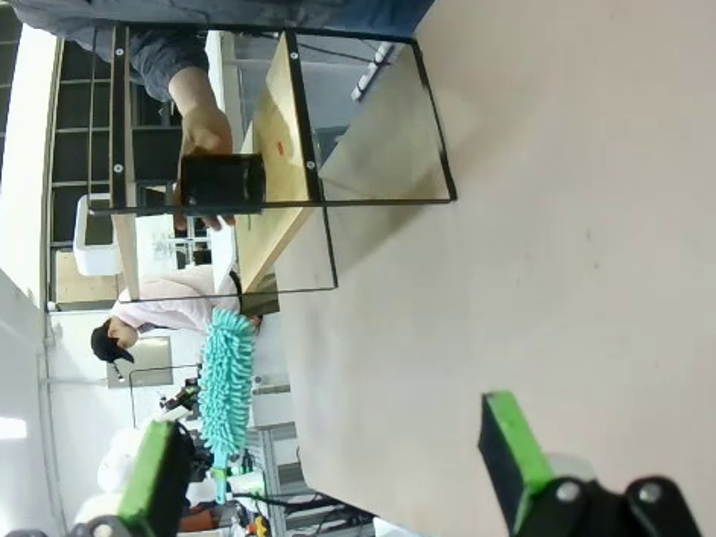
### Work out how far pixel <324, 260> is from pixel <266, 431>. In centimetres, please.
Roughly 181.6 centimetres in a straight line.

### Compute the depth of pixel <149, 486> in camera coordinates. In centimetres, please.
Close to 11.0 centimetres.

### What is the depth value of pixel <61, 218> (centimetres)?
Roughly 519.3 centimetres from the viewpoint.

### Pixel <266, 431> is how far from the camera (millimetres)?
About 2560 millimetres from the camera.

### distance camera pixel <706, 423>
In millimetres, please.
Its depth is about 296 millimetres.

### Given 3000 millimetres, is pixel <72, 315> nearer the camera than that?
No.

